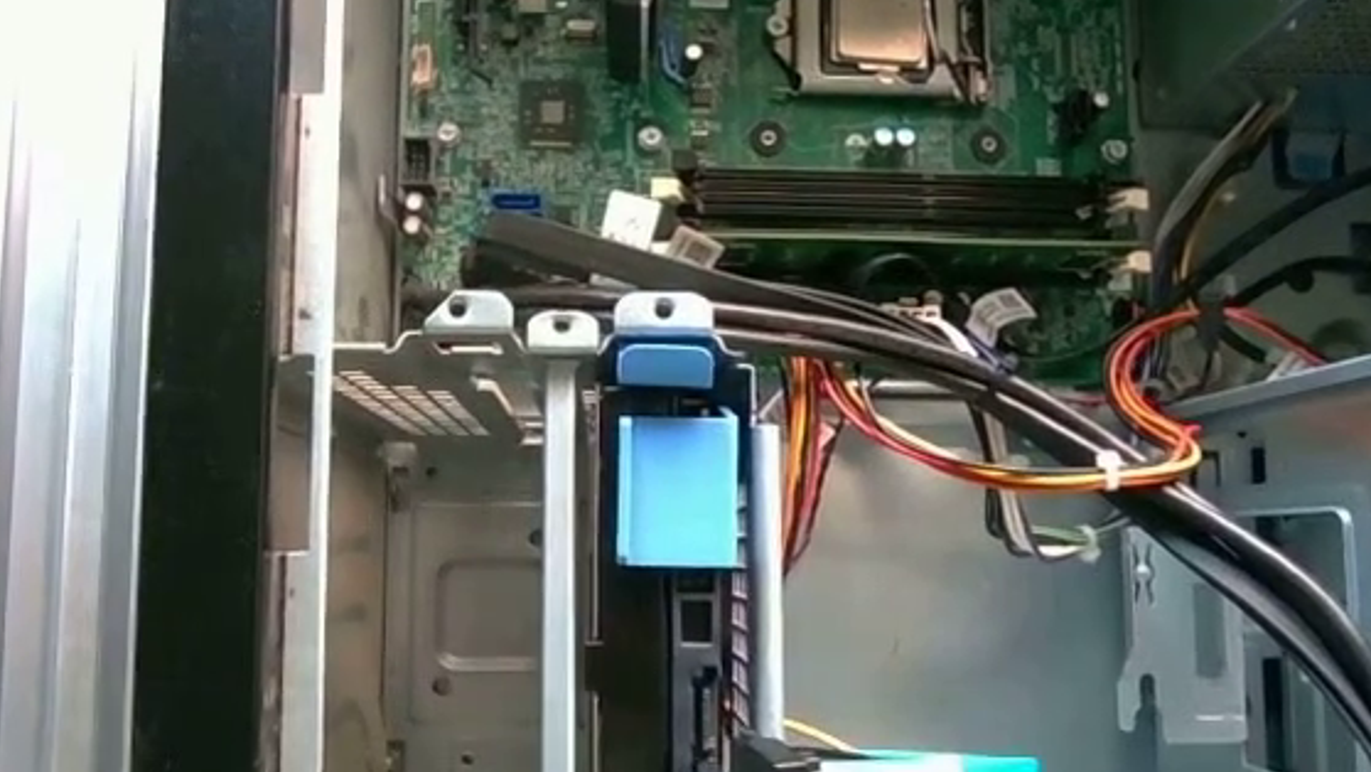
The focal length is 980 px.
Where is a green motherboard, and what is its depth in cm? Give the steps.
Pixel: (519, 121)
Opposite edges: (406, 74), (1126, 74)
Span in pixels = 1126 − 406 = 720 px
Actual span ≈ 24.3 cm
Depth = focal length × actual span / span in pixels = 980 × 24.3 / 720 = 33.1 cm
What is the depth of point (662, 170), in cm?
31.8
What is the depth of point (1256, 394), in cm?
25.9
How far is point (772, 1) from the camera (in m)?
0.325
